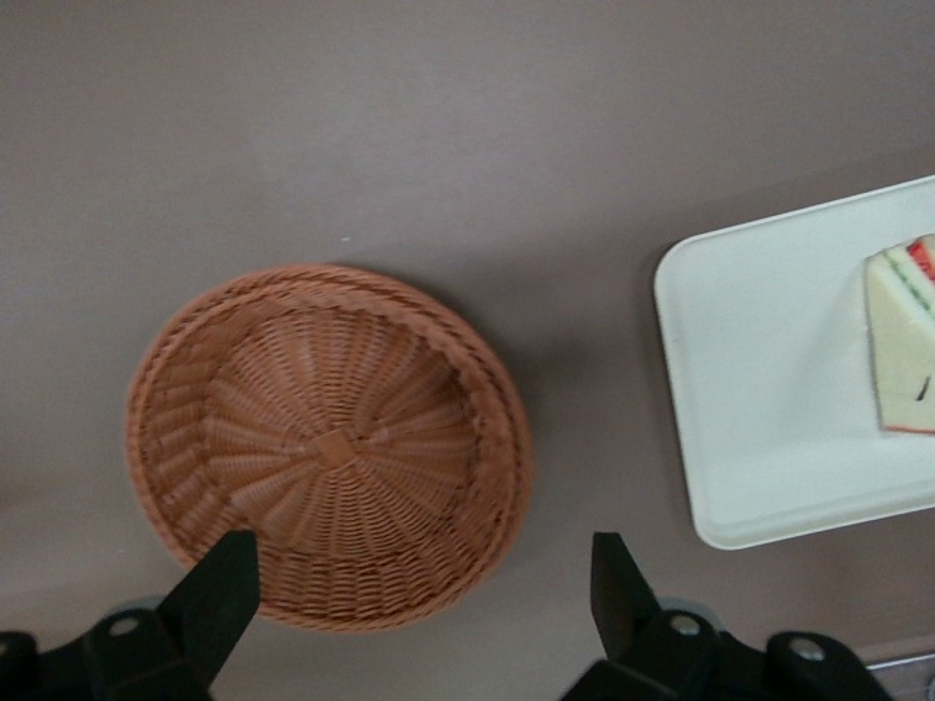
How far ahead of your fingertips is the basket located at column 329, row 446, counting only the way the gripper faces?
Around 28.4 cm

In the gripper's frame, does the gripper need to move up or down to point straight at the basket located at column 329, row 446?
Down

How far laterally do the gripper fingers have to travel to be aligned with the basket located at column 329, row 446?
Left: 10.0 cm

